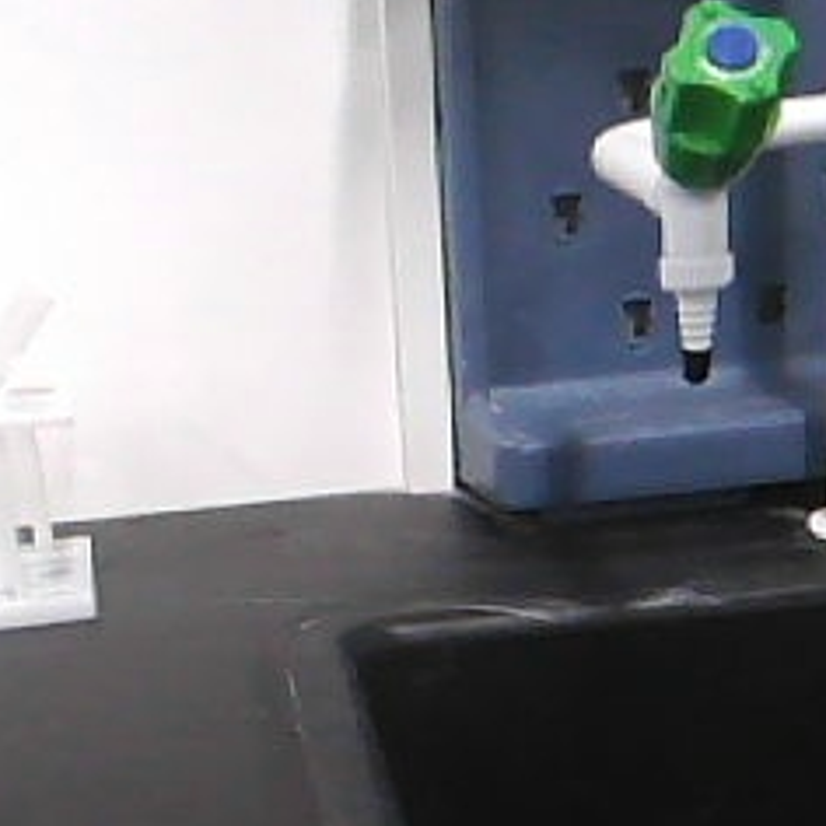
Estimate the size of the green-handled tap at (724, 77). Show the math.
Real span: about 5.6 cm
Edge pixels: (688, 187), (746, 11)
Apparent span = sqrt((746 - 688)^2 + (187 - 11)^2) = 185 px
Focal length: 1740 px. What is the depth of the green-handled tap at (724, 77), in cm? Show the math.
Distance = focal length * real span / apparent span = 1740 * 5.6 / 185 = 52.7 cm
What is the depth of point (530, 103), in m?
0.850
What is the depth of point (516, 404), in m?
0.873
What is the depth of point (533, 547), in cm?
81.6
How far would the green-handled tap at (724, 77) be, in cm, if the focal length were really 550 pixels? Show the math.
Distance = focal length * real span / apparent span = 550 * 5.6 / 185 = 16.6 cm
